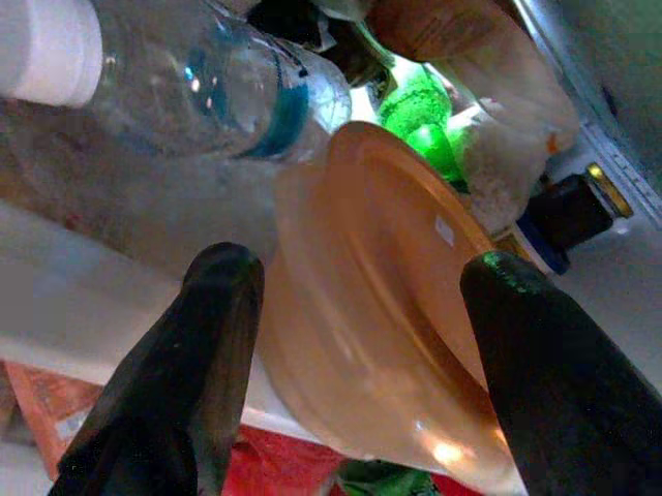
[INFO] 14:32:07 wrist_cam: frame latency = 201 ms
Input: Need depth of the round orange lidded container at (x=372, y=341) from the camera. Use m.
Output: 0.095 m
Input: What's the spatial distance between the surface at (x=396, y=52) and the round orange lidded container at (x=372, y=341) in m?
Output: 0.256 m
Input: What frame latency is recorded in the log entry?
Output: The recorded frame latency is 201 ms.
Input: Estimate how far from the lens the surface at (x=41, y=85) is. Use m.
Output: 0.098 m
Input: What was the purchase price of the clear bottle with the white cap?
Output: The photograph does not reveal the price of the bottle.
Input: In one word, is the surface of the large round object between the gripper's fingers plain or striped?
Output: Plain
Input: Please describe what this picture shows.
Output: Two dark gripper fingers are positioned on either side of a round orange-brown object on a pale shelf-like surface, with a clear bottle with a white cap, a bright green item and other objects nearby.
